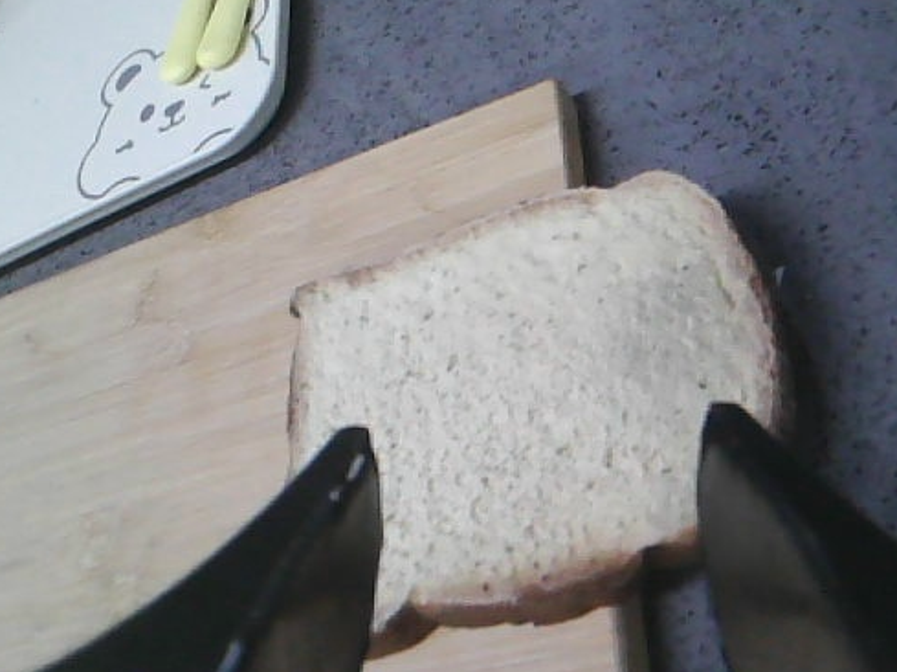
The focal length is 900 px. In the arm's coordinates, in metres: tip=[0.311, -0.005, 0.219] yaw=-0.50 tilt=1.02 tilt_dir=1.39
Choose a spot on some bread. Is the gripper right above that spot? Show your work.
Bread: at (531, 366)
Going straight down, the gripper lands at: (788, 631)
Gap right in the image ≈ -0.046 m
Gap up in the image ≈ 0.060 m
Image right, in the arm's axes = (cos(yaw), sin(yaw)) = (cos(-0.50), sin(-0.50)) = (0.878, -0.479)
Image up, in the arm's axes = (-sin(yaw), cos(yaw)) = (0.479, 0.878)
Move = gap right · image right + gap up · image up = -0.046 · (0.878, -0.479) + 0.060 · (0.479, 0.878) = (-0.012, 0.075) m
Target = tip + move = (0.311, -0.005) + (-0.012, 0.075) = (0.299, 0.070) m
Distance to move = √((-0.012)² + 0.075²) = 0.076 m
Lined up (within 0.02 m)? 0.076 ≥ 0.02, so no
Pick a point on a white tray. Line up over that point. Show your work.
White tray: at (63, 133)
Going straight down, the gripper lands at: (788, 631)
Gap right in the image ≈ -0.318 m
Gap up in the image ≈ 0.257 m
Image right, in the arm's axes = (cos(yaw), sin(yaw)) = (cos(-0.50), sin(-0.50)) = (0.878, -0.479)
Image up, in the arm's axes = (-sin(yaw), cos(yaw)) = (0.479, 0.878)
Move = gap right · image right + gap up · image up = -0.318 · (0.878, -0.479) + 0.257 · (0.479, 0.878) = (-0.156, 0.378) m
Target = tip + move = (0.311, -0.005) + (-0.156, 0.378) = (0.155, 0.373) m
Distance to move = √((-0.156)² + 0.378²) = 0.409 m
Lined up before the move (within 0.02 m)? 0.409 ≥ 0.02, so no
